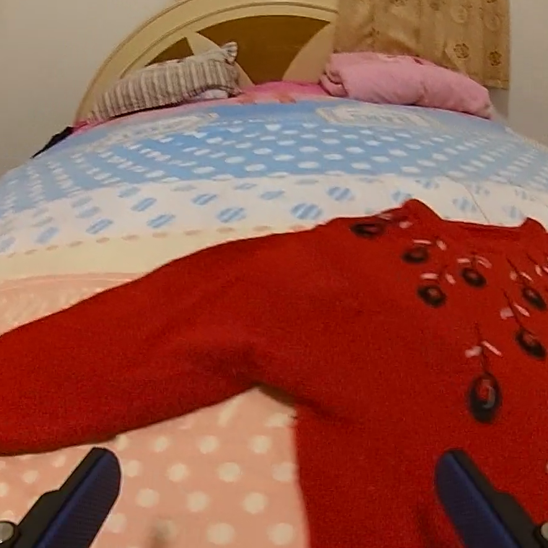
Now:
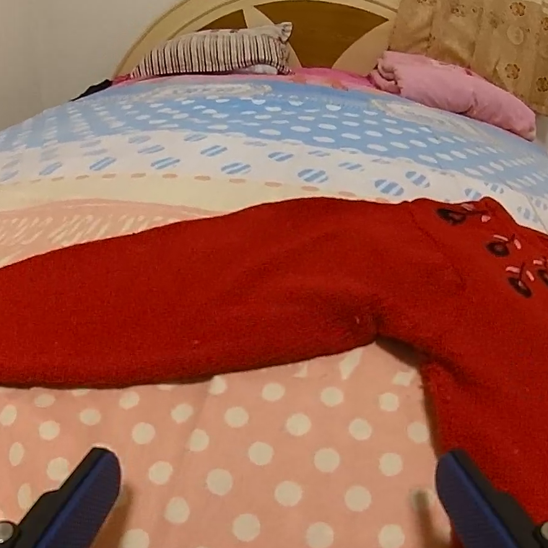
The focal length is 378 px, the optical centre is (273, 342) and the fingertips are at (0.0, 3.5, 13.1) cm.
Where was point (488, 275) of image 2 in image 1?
[395, 290]
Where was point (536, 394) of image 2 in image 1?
[422, 418]
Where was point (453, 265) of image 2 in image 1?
[355, 288]
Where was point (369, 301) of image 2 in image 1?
[249, 350]
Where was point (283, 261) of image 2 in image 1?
[185, 316]
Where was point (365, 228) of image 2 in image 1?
[269, 266]
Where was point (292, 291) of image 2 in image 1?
[187, 348]
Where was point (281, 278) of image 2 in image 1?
[181, 335]
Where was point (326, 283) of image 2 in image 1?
[216, 337]
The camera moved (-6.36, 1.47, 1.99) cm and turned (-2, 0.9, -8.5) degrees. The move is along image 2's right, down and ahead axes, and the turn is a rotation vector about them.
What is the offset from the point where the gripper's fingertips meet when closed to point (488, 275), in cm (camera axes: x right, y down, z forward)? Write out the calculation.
Same point in image 1: (395, 290)
Lens distortion: too large to triangulate
Depth ~ 22.2 cm
Right of the camera ~ 14.5 cm
Down from the camera ~ -4.5 cm
From the fingertips = (right, down, depth) - fingertips = (14.5, -4.5, 22.2) - (0.0, 3.5, 13.1) = (14.5, -8.0, 9.1) cm
Between the fingers? no
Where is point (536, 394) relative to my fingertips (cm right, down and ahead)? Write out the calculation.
Same point in image 1: (422, 418)
Lens distortion: too large to triangulate
Depth ~ 14.6 cm
Right of the camera ~ 12.4 cm
Down from the camera ~ 2.5 cm
From the fingertips = (right, down, depth) - fingertips = (12.4, 2.5, 14.6) - (0.0, 3.5, 13.1) = (12.4, -1.0, 1.5) cm
Between the fingers? no
